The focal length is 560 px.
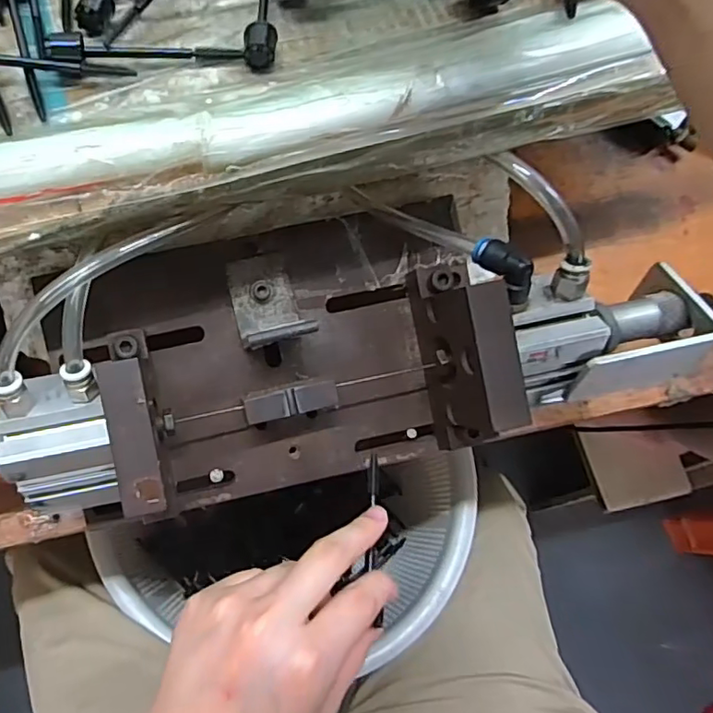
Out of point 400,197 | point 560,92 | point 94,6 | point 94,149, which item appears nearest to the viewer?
point 94,149

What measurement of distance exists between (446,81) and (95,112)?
0.154 metres

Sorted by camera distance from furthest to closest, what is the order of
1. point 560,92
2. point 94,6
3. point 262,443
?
1. point 262,443
2. point 560,92
3. point 94,6

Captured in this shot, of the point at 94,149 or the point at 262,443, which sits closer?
the point at 94,149

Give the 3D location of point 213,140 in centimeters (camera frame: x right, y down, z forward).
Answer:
(-6.1, -8.9, 22.9)

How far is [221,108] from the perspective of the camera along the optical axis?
0.234 m

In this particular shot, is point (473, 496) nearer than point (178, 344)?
No

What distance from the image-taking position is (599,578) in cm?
117.6

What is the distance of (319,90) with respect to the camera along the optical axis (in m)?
0.247

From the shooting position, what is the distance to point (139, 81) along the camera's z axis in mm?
246

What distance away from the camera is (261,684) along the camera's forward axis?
0.203 meters

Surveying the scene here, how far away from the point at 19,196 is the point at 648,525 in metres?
1.190

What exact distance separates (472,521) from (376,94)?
40.0 cm

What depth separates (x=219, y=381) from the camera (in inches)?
12.36

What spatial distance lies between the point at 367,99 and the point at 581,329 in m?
0.150

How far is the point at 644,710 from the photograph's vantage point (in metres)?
1.136

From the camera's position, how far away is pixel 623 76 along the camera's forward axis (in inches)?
11.51

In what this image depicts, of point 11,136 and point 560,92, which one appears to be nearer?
point 11,136

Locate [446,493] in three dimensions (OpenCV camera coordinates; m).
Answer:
(0.080, 0.134, 0.572)

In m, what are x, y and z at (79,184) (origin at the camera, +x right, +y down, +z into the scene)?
(-0.115, -0.071, 0.218)

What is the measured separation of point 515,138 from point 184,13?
17.0 cm

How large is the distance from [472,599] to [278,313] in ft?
1.134

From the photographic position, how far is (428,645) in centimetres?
49.5
